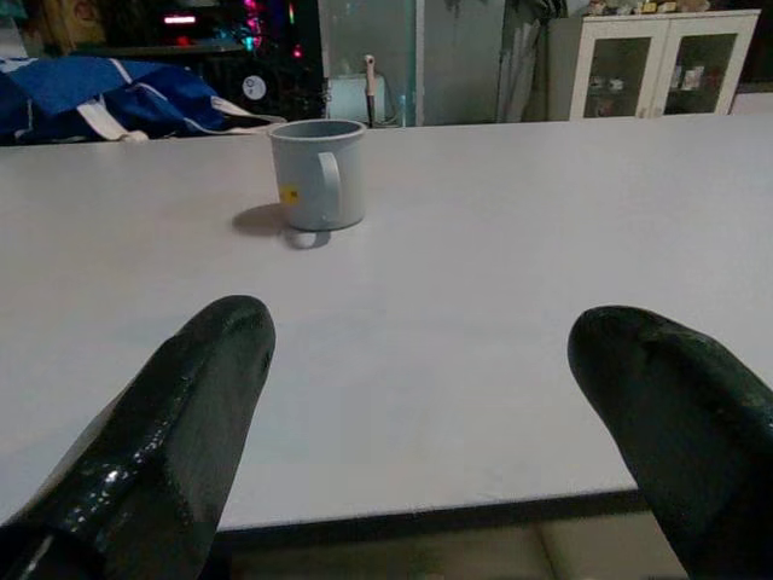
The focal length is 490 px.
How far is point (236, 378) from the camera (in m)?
0.08
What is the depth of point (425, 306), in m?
0.30
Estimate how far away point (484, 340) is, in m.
0.27
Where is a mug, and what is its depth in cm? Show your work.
Position in the image: (318, 163)
Opposite edges: (277, 175), (361, 175)
Apparent size = 361 − 277 = 84 px
Actual size ≈ 7.0 cm
Depth = focal length × actual size / apparent size = 490 × 7.0 / 84 = 40.8 cm
